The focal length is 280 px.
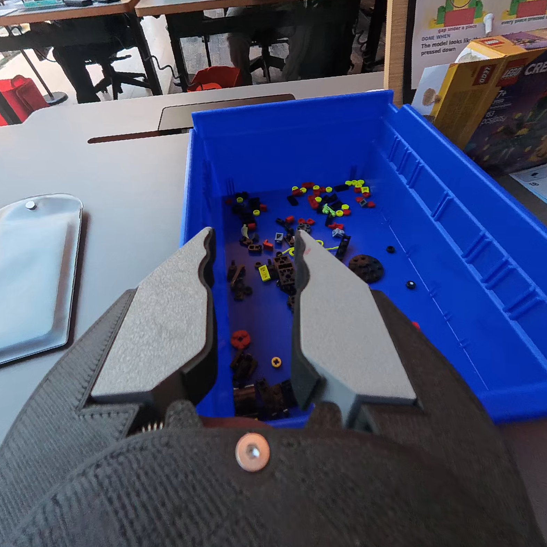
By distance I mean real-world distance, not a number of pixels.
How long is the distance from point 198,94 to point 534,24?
510 mm

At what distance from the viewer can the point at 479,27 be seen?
0.315 metres

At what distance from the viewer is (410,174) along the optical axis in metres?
0.273

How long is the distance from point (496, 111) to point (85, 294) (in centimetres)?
44.3

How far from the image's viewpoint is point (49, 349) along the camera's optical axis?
0.235 metres

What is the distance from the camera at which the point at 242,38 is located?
1.687m

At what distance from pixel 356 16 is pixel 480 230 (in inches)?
70.75

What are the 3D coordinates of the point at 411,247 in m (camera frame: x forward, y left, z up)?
(0.279, -0.132, 0.027)

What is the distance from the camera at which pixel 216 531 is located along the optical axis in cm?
4.3

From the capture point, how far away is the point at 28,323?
238 mm

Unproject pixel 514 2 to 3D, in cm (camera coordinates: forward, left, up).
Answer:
(31.1, -26.6, 30.2)

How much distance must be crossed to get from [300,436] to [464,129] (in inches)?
13.62

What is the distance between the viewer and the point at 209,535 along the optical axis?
0.140 ft

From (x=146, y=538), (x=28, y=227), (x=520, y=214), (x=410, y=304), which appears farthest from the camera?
(x=28, y=227)

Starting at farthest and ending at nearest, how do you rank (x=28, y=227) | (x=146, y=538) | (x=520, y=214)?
(x=28, y=227) → (x=520, y=214) → (x=146, y=538)

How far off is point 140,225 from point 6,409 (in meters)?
0.205

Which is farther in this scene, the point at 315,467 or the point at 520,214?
the point at 520,214

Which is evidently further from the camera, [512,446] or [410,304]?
[410,304]

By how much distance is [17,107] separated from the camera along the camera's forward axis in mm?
1867

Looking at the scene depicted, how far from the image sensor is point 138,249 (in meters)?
0.301

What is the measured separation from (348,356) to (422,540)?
3.4cm

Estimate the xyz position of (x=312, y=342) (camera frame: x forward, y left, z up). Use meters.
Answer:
(0.077, -0.010, -0.018)
